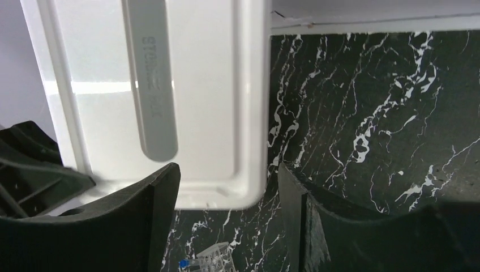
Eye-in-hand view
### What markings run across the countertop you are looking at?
Irregular white veins run across it.

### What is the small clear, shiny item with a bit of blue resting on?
It is resting on the dark marble-look surface.

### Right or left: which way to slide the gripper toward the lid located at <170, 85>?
From what I can see, left.

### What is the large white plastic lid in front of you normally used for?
It is normally used to cover a storage container.

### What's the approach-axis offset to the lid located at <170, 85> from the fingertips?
I'd say 98mm.

